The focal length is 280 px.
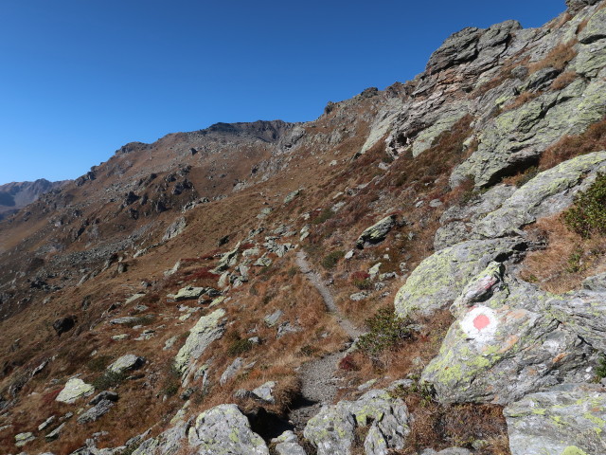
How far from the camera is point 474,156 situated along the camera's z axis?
2200 centimetres

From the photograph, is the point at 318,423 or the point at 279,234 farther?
the point at 279,234

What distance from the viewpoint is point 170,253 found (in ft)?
246

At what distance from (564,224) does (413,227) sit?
11503mm

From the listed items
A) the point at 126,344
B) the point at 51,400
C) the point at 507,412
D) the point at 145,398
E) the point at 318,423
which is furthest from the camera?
the point at 126,344

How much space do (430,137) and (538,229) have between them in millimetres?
27489

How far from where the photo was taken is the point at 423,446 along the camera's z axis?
20.1ft

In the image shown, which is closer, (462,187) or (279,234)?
(462,187)

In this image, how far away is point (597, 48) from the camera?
63.3 ft

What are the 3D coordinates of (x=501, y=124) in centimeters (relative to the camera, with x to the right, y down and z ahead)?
(1492, -773, 2112)

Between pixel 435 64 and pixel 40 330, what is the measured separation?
282ft

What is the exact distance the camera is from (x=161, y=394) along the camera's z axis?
2114cm

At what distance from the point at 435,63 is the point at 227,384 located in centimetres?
5091

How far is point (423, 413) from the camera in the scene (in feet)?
21.9

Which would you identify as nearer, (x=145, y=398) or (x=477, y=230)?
(x=477, y=230)

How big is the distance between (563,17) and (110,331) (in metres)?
65.9

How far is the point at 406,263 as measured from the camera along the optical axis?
19.2 metres

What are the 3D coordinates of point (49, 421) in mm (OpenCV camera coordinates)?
(-20177, 15425, 22375)

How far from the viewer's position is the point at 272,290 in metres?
26.3

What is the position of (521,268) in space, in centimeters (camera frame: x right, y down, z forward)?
(826, 156, 1063)

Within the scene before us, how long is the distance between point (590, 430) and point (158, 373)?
28142mm

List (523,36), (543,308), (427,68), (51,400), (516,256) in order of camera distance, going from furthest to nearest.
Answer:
(427,68), (523,36), (51,400), (516,256), (543,308)

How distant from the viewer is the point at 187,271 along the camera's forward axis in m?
50.4
